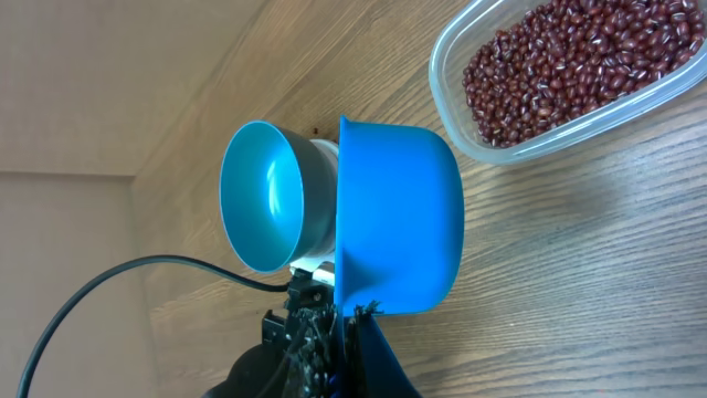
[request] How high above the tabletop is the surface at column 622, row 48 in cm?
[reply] 5.0 cm
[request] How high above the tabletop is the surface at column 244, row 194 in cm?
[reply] 7.5 cm
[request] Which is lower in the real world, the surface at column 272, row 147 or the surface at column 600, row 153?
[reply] the surface at column 600, row 153
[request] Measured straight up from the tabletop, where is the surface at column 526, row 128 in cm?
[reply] 5.3 cm
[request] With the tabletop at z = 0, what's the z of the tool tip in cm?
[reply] 25.2 cm
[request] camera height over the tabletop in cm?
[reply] 32.0 cm
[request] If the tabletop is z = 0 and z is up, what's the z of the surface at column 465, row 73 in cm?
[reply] 4.4 cm
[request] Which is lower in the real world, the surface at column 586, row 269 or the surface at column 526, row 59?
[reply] the surface at column 586, row 269
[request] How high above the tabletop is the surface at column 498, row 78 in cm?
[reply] 4.5 cm
